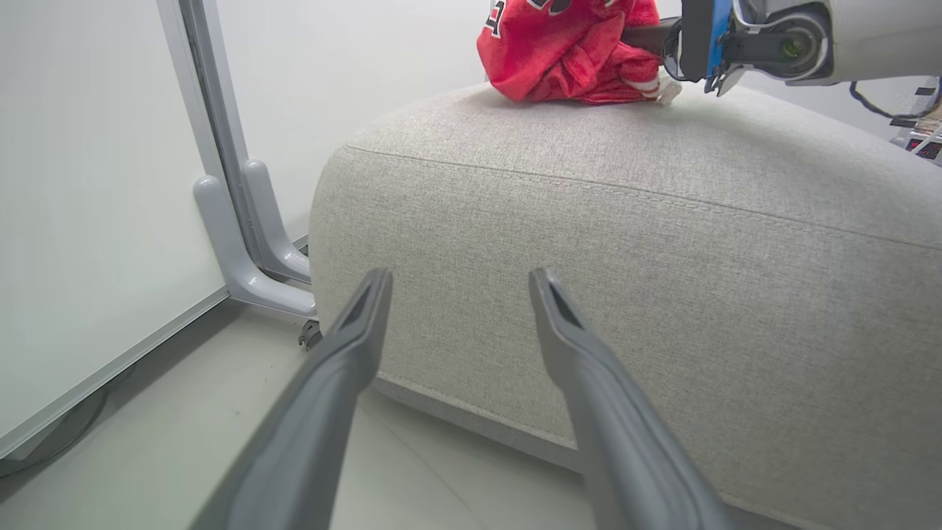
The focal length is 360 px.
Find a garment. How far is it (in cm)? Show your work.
Location: (557, 56)
Endpoints: (479, 51), (649, 51)
Size in the image = 649 - 479 = 170 px
Physical size ≈ 13.4 cm
Depth = focal length × physical size / size in the image = 360 × 13.4 / 170 = 28.4 cm
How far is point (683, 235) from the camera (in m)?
0.212
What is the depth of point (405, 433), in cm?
43.6
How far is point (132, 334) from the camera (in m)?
0.421
